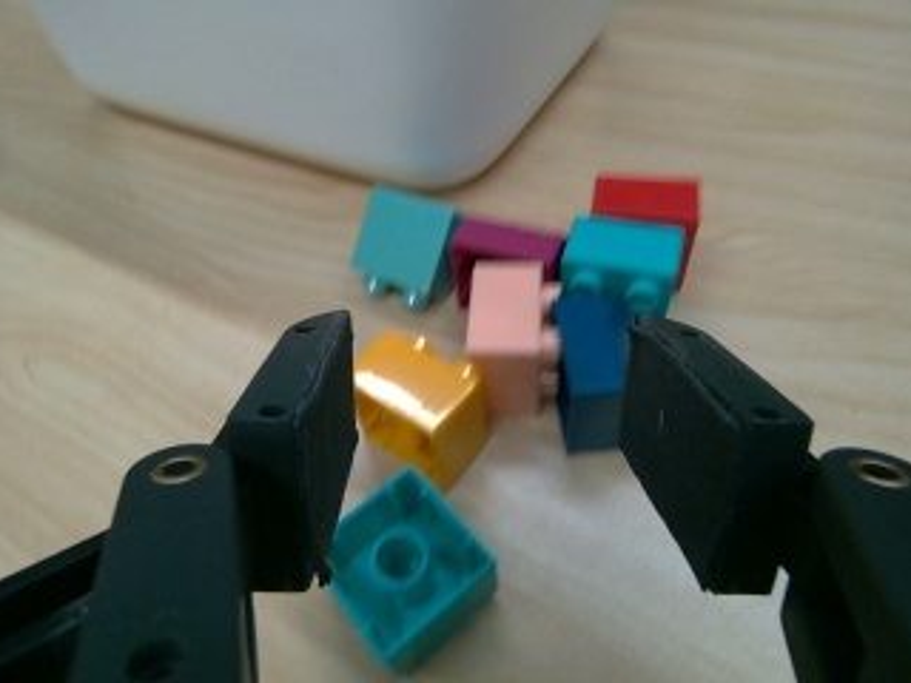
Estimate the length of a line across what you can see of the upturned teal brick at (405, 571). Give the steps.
True size ≈ 3.6 cm
Opposite edges: (353, 509), (455, 631)
Apparent size = √((455 - 353)² + (631 - 509)²) = 159 px
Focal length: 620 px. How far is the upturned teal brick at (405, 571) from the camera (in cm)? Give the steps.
Distance = focal length · true size / apparent size = 620 · 3.6 / 159 = 14.0 cm
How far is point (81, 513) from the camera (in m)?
0.179
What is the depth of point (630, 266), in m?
0.171
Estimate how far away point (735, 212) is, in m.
0.224
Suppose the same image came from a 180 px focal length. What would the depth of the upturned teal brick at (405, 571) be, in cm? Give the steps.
Distance = focal length · true size / apparent size = 180 · 3.6 / 159 = 4.1 cm
